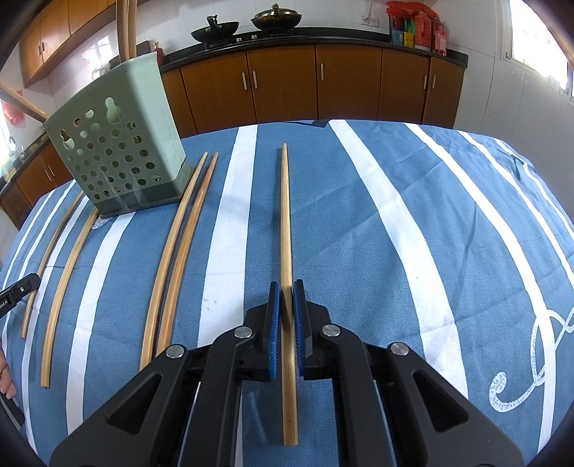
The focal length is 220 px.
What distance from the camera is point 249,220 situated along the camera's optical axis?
0.175 metres

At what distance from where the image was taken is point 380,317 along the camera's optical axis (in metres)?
0.115

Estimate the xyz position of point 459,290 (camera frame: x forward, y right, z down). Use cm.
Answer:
(11.6, 12.1, 4.0)

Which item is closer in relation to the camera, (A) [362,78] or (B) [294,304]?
(B) [294,304]

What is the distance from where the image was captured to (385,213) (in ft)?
0.552

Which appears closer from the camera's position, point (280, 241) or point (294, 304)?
point (294, 304)

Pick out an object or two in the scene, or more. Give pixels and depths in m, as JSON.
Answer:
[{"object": "holder", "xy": [114, 158], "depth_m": 0.151}]

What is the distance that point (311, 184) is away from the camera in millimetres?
199

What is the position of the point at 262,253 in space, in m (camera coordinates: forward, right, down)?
(0.153, -0.017, 0.014)

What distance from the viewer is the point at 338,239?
0.511 ft

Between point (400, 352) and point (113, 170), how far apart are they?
252 mm

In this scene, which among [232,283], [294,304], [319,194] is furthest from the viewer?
[319,194]

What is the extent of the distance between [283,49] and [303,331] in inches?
52.47

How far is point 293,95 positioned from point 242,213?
1.245 metres

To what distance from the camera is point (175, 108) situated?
1069 millimetres

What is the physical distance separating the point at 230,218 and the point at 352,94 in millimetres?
1363

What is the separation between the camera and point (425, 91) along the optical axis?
1.086m

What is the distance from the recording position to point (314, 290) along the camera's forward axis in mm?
132
